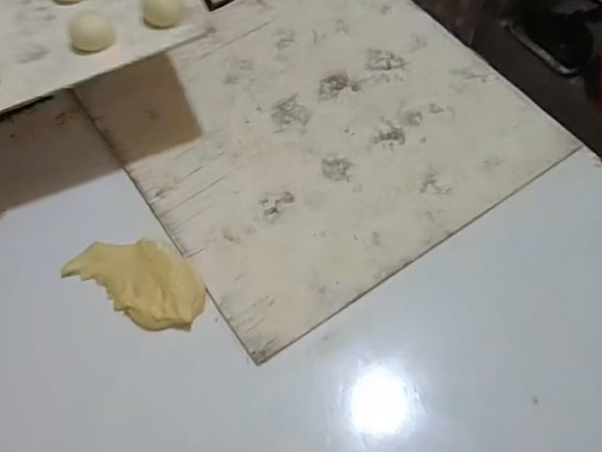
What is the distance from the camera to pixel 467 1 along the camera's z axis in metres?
1.680

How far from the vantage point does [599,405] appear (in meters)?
0.597

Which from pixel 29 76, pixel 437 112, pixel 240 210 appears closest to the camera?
pixel 29 76

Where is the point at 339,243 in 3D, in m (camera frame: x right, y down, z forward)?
(0.051, 0.026, 0.692)

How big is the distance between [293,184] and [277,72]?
21.7 centimetres

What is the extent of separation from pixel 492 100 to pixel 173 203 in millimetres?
510

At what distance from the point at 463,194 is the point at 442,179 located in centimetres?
3.7

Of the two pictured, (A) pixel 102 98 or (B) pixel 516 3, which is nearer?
(A) pixel 102 98

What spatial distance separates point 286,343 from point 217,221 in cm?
19.7

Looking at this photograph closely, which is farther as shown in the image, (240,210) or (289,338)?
(240,210)

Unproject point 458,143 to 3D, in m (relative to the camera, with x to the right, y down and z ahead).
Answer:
(0.233, -0.120, 0.769)

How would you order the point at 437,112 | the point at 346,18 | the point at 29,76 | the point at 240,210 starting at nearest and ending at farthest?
the point at 29,76, the point at 240,210, the point at 437,112, the point at 346,18

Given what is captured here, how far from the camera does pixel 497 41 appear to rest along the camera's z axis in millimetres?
1731

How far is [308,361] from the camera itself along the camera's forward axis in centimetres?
62.6

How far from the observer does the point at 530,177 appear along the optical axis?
2.403 feet

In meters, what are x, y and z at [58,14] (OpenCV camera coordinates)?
(-0.304, -0.262, 0.649)

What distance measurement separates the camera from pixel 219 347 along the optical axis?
62.4 centimetres

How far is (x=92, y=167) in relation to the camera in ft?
2.812

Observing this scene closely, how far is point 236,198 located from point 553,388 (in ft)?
1.572

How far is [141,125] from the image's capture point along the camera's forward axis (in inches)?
31.62

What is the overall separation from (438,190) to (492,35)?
1.213 meters

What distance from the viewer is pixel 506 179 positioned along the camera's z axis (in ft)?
2.431
